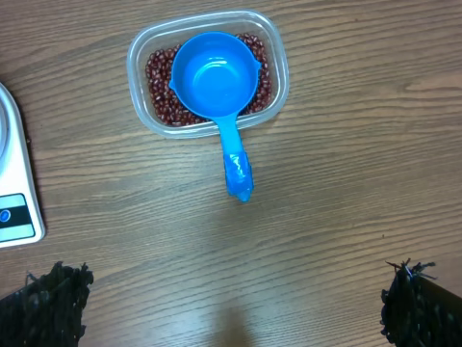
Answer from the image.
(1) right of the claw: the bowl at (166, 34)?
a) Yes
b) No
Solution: b)
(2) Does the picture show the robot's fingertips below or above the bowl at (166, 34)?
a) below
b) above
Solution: a)
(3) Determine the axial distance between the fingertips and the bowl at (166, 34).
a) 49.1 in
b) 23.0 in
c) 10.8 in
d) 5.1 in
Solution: c)
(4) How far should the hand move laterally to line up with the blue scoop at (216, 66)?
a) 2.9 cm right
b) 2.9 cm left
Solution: b)
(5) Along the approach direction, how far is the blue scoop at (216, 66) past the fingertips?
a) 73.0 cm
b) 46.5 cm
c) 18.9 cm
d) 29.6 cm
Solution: d)
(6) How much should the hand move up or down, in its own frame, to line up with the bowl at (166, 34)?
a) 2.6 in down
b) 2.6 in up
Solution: b)
